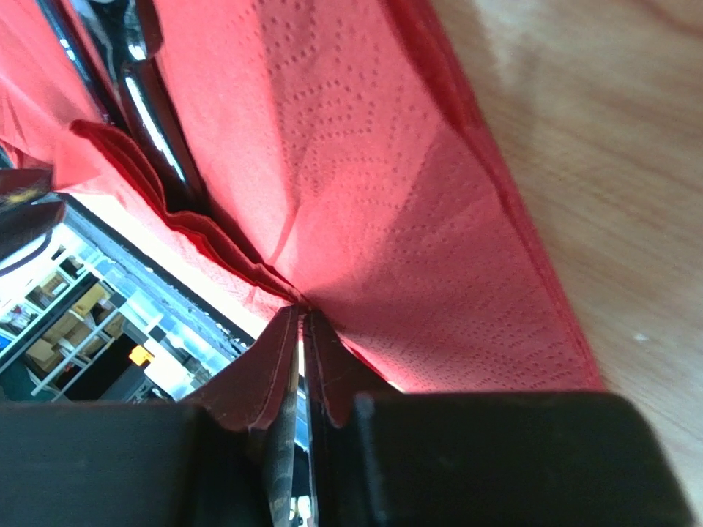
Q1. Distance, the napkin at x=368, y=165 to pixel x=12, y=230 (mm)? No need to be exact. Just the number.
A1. 119

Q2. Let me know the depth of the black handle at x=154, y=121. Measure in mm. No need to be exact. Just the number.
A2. 99

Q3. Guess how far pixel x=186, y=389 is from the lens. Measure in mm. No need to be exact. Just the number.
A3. 1050

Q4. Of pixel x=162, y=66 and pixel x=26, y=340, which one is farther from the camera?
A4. pixel x=26, y=340

